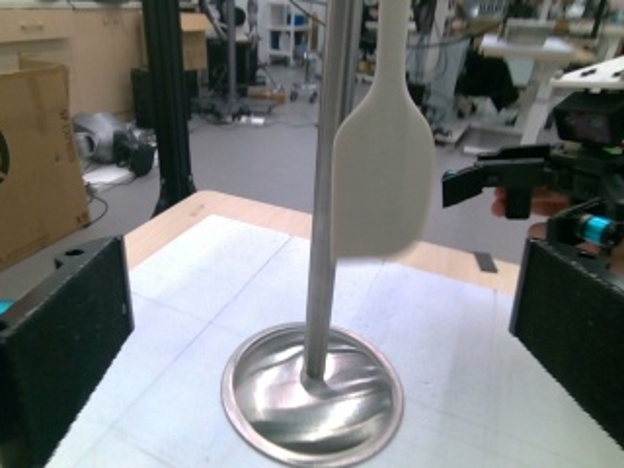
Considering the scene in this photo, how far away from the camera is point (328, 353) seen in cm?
37.9

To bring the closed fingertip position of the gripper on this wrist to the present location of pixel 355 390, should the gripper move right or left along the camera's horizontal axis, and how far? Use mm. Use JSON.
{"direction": "right", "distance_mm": 34}

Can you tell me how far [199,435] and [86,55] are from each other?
10.196 ft

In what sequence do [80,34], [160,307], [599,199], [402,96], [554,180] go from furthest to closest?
[80,34] > [160,307] > [554,180] > [599,199] > [402,96]

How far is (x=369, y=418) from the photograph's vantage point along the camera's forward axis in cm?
32.6

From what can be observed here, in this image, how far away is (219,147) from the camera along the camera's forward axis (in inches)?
113.56

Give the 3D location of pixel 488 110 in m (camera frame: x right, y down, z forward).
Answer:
(1.581, -1.116, 3.935)

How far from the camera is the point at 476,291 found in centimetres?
49.1

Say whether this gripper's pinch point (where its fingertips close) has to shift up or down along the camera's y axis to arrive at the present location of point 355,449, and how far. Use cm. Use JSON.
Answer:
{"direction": "down", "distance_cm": 14.6}

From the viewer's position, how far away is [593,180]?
0.31 m

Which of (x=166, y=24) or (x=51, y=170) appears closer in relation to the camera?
(x=166, y=24)

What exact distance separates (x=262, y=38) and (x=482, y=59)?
93.97 inches

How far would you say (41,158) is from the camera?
1524 millimetres

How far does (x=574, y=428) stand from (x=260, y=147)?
9.064ft

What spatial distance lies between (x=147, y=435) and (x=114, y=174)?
7.270 ft

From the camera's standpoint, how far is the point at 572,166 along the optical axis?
1.044 ft

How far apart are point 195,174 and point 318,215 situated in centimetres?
230.2

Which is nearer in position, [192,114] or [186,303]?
[186,303]

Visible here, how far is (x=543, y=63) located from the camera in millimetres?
2905

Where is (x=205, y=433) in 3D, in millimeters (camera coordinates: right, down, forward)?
(-78, 147, 305)

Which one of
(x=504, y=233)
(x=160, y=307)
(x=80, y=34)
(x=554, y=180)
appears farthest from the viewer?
(x=80, y=34)

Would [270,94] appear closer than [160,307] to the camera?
No

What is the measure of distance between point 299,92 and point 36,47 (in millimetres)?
2506

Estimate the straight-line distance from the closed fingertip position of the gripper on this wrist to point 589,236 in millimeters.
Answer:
211

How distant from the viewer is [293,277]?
48.7cm

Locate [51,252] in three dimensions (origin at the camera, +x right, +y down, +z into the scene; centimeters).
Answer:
(-104.6, 7.5, 161.7)

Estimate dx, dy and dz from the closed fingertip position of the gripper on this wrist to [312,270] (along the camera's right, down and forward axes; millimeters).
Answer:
(0, 18, 182)
